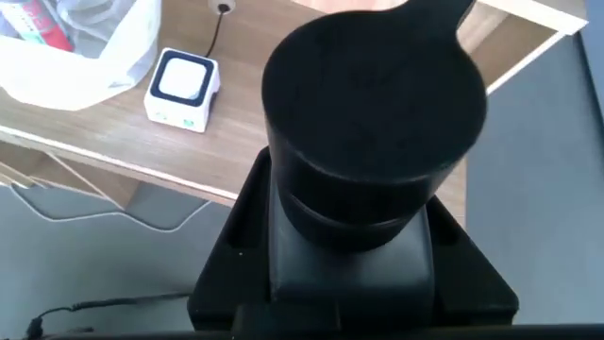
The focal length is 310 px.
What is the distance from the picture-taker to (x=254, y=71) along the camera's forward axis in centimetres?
54.4

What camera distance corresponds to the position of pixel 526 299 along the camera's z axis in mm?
1257

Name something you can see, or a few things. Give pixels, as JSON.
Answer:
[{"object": "scanner", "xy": [181, 87]}, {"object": "wide black cap", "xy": [377, 94]}]

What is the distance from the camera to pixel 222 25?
56.2cm

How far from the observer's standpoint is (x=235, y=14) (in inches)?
22.50

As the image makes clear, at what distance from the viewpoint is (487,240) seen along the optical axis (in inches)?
50.63

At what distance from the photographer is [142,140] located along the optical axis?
0.476 meters
